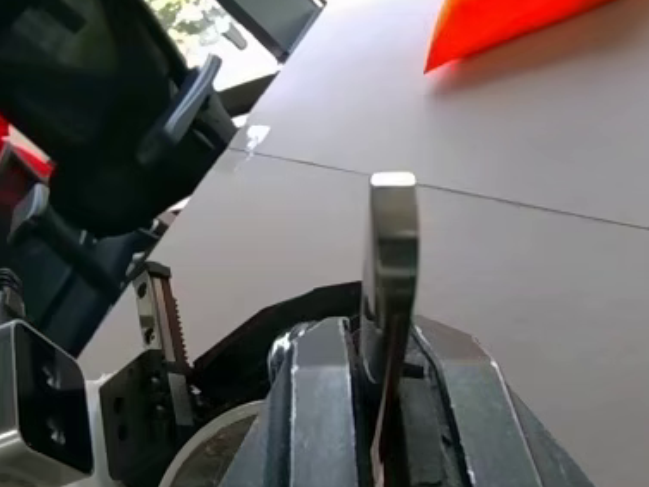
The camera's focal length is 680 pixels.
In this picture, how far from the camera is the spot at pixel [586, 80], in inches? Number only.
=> 15.5
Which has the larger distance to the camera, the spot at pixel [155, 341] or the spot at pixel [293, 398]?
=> spot at pixel [155, 341]
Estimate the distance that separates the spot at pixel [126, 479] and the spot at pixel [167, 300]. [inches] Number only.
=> 2.7
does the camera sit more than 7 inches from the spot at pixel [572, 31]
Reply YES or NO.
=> YES.
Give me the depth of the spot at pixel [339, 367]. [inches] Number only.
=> 3.0
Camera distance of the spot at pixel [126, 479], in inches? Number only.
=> 8.7
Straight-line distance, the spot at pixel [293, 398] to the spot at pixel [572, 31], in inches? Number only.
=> 16.3
